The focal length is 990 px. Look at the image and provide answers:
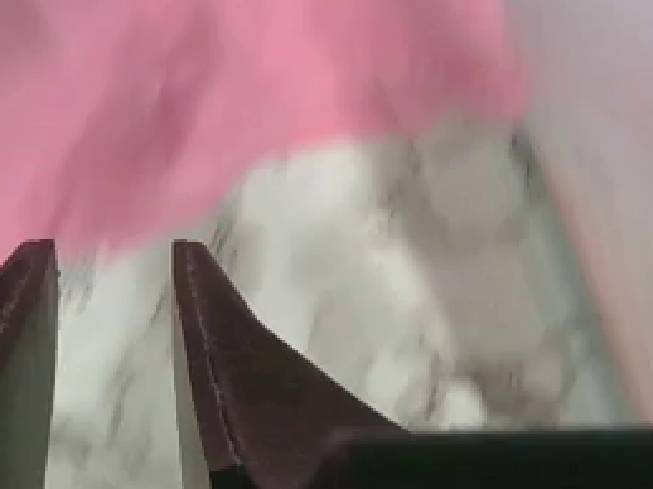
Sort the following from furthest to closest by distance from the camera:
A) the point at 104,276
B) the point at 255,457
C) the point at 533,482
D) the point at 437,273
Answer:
the point at 437,273, the point at 104,276, the point at 255,457, the point at 533,482

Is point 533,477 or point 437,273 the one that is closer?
point 533,477

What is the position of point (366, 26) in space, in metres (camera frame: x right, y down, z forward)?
(0.009, -0.048, 0.221)

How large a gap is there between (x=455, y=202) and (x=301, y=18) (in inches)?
3.30

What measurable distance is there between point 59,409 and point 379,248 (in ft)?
0.308

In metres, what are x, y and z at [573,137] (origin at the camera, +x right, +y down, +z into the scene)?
(0.045, -0.020, 0.193)

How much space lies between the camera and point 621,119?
0.172m

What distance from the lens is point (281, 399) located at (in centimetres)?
8.9

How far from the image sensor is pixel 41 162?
20.2cm

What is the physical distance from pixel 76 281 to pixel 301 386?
146 millimetres

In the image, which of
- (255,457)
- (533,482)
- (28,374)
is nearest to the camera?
(533,482)

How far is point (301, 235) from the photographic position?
0.255 meters

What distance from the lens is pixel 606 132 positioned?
0.178 m

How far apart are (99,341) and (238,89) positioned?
7.4 cm

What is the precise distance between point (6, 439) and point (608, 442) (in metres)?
0.078

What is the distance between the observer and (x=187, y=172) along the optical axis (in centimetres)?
22.4

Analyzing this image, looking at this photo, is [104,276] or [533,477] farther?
[104,276]

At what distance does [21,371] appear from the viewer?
113 mm

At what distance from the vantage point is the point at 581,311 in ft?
1.115

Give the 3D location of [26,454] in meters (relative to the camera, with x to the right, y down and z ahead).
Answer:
(-0.036, 0.025, 0.118)

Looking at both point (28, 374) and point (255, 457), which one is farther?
point (28, 374)

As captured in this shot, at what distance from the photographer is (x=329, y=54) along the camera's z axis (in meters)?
0.221
